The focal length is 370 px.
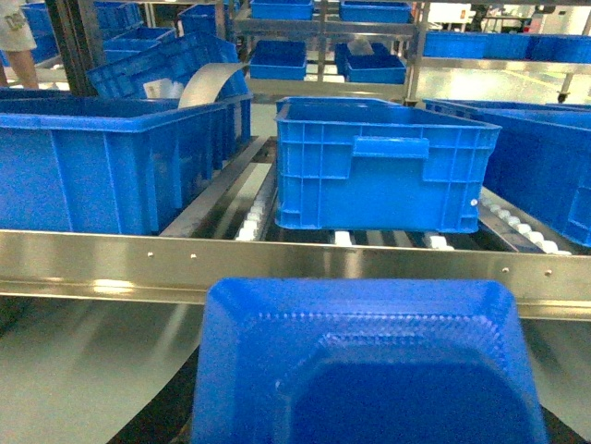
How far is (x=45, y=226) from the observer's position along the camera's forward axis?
49.8cm

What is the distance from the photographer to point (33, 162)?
0.46 m

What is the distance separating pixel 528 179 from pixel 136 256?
675 millimetres

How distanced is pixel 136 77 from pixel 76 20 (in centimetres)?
33.0

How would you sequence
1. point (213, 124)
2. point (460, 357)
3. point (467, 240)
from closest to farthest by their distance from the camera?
point (460, 357)
point (467, 240)
point (213, 124)

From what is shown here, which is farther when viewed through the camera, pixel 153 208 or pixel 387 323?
pixel 153 208

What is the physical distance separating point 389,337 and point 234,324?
0.100ft

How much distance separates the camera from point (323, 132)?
0.51 meters

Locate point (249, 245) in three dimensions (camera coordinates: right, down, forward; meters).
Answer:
(-0.074, 0.018, 0.483)

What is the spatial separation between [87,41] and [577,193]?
1.26 m

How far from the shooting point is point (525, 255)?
489 millimetres

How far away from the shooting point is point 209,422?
0.07 metres

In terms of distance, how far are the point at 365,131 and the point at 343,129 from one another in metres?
0.03

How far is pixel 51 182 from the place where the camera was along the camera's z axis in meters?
0.47

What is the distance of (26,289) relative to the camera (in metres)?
0.50

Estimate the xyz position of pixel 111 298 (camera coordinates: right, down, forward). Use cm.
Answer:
(-26.4, 9.0, 50.1)

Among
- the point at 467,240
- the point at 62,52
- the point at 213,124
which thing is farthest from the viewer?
the point at 62,52

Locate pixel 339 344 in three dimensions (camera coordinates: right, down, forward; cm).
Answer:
(0.6, 2.1, 6.8)

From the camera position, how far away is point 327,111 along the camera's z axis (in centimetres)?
91.0

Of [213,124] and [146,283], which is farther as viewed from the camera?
[213,124]

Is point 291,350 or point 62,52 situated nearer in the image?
point 291,350

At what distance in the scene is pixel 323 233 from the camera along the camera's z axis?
571mm

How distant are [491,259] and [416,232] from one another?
0.13 m
